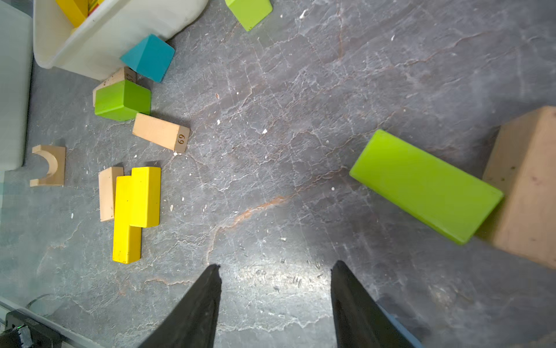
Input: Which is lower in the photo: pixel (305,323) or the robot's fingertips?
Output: pixel (305,323)
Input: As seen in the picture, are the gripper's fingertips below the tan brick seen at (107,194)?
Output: yes
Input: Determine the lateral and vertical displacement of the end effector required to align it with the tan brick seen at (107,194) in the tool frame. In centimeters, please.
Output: left 20.7, then down 4.6
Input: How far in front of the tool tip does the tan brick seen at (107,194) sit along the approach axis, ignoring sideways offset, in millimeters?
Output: 137
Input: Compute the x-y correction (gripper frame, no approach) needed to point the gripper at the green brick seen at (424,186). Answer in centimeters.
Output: right 7.4, then up 3.7
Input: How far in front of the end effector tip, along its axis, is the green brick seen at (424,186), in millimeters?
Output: 21
